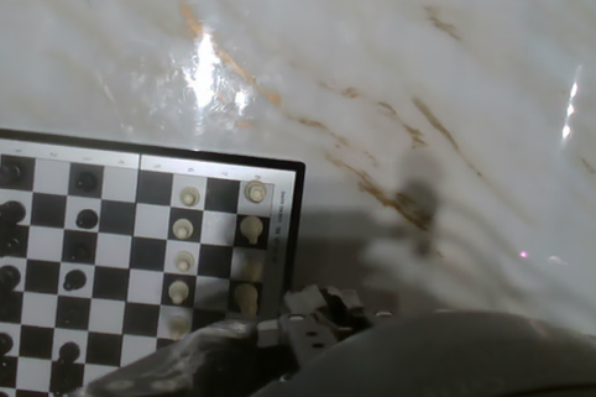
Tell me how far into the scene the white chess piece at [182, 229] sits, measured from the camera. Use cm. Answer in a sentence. In this image, the depth of the white chess piece at [182, 229] is roughly 37.1 centimetres.
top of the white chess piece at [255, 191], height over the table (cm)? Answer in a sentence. The top of the white chess piece at [255, 191] is 1.6 centimetres above the table.
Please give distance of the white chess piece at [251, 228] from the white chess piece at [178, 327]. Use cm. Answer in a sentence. The white chess piece at [251, 228] and the white chess piece at [178, 327] sit about 8.3 centimetres from each other.
